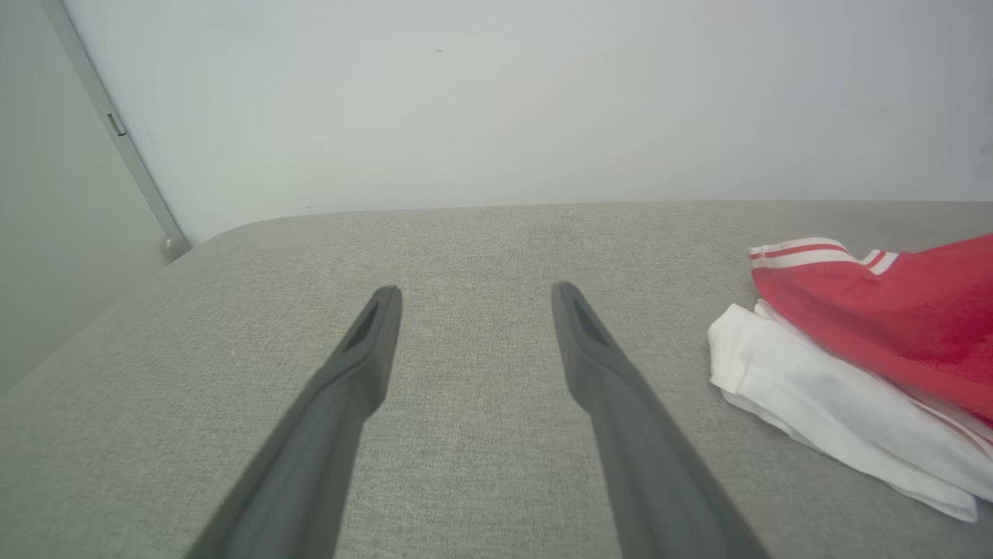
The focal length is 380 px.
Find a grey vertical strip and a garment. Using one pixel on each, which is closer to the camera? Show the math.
Grey vertical strip: at (153, 195), depth ≈ 66.9 cm
Garment: at (832, 404), depth ≈ 17.9 cm
Comparison: 17.9 < 66.9
Closer to the camera: garment
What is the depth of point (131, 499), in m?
0.180
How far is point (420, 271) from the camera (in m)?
0.326
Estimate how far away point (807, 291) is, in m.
0.197
